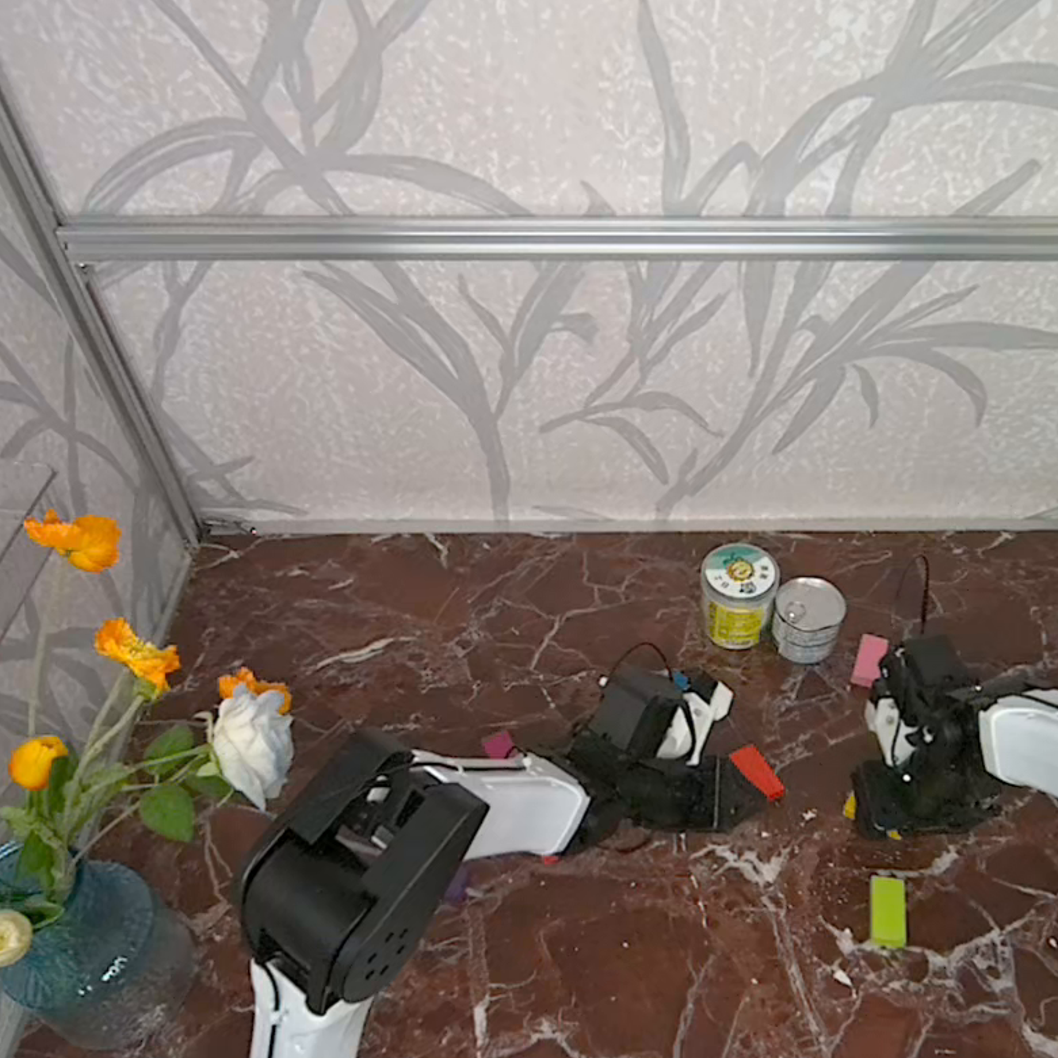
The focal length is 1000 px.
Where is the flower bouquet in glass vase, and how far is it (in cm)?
(79, 953), 78.9 cm
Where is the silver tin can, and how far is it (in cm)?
(809, 608), 107.7 cm
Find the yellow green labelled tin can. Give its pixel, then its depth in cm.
(737, 577), 107.2 cm
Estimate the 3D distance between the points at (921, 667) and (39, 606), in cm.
82.9
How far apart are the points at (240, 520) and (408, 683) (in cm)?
35.5
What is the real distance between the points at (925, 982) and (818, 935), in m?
0.099
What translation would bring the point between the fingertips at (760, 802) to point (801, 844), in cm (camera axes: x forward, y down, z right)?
2.0, 4.4, 4.2
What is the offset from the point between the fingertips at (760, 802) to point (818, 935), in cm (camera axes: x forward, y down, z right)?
-3.9, 11.4, 4.8
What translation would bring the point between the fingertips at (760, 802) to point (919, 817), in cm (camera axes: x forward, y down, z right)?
-7.9, -0.2, 12.7
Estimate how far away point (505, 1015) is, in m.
0.862
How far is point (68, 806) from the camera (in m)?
0.691
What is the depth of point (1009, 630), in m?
1.143
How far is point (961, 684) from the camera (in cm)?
80.5
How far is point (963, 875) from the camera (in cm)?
94.5
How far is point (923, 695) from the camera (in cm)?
79.7
